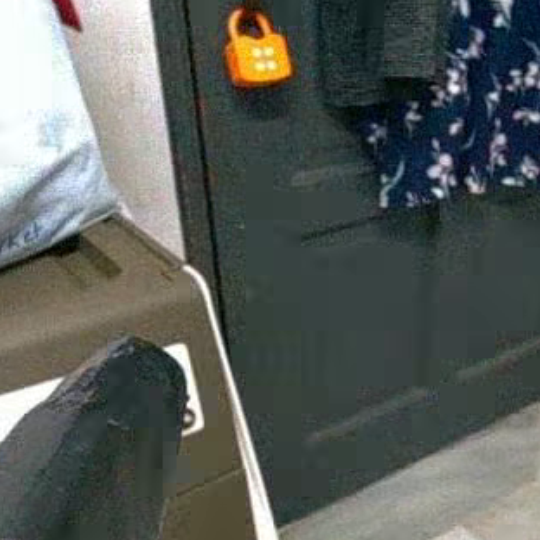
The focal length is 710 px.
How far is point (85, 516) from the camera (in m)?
0.067
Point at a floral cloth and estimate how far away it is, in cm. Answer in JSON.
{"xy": [516, 115], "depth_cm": 97.4}
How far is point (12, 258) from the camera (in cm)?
41.8
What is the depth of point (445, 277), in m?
1.101
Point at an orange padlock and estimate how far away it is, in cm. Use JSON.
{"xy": [258, 59], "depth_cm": 75.3}
